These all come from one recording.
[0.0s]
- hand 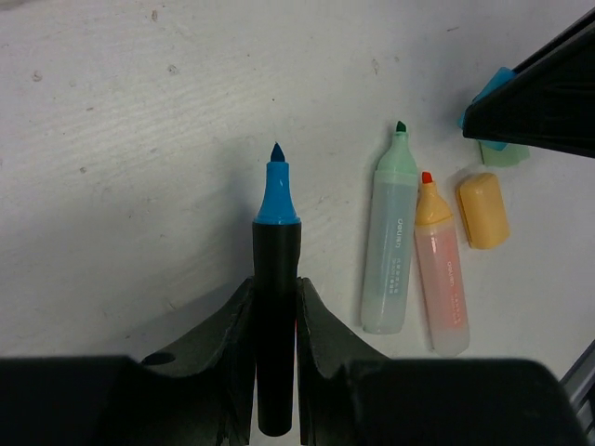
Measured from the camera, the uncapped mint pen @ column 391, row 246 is 17.1 centimetres away.
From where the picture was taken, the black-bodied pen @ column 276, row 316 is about 12.3 centimetres away.
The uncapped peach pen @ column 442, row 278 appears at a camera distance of 19.1 centimetres.
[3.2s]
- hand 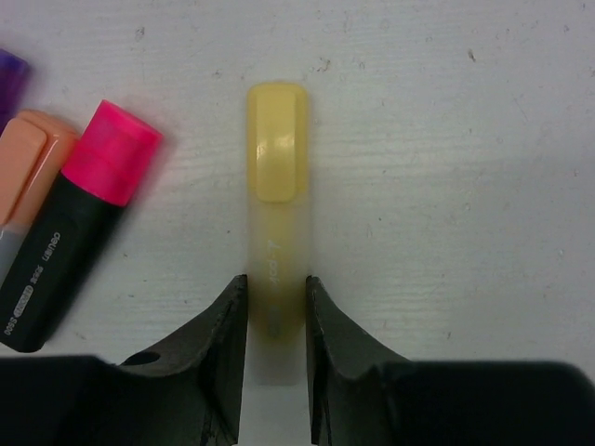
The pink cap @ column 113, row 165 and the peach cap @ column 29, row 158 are 3.0 centimetres apart.
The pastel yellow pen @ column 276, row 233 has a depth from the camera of 14.1 centimetres.
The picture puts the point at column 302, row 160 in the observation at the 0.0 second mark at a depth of 16.0 centimetres.
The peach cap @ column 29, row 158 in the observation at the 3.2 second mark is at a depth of 13.1 centimetres.
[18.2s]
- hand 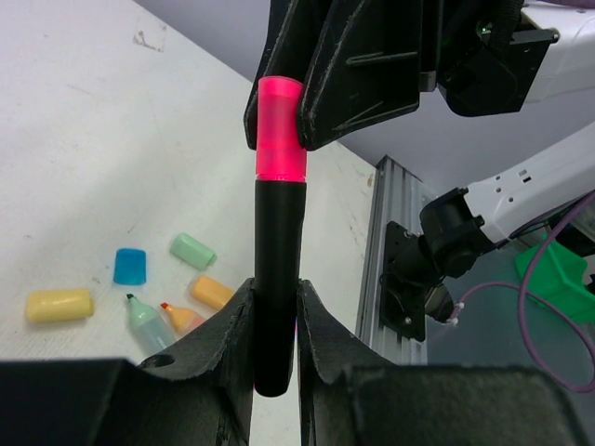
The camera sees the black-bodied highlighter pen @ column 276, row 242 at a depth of 11.3 centimetres.
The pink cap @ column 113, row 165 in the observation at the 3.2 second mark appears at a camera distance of 13.4 centimetres.
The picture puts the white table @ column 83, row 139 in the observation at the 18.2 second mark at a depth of 38.7 centimetres.
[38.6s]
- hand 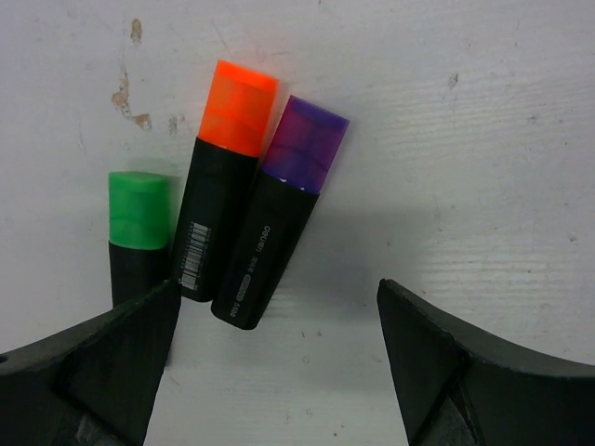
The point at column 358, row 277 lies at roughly 16.6 centimetres from the camera.
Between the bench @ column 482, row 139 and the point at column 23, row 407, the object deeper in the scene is the bench @ column 482, row 139.
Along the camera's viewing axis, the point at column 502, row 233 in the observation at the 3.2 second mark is 14.9 centimetres out.
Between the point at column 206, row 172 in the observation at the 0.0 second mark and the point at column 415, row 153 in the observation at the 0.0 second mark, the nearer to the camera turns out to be the point at column 206, row 172 in the observation at the 0.0 second mark.
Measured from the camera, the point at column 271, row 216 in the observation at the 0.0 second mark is 11.7 centimetres away.
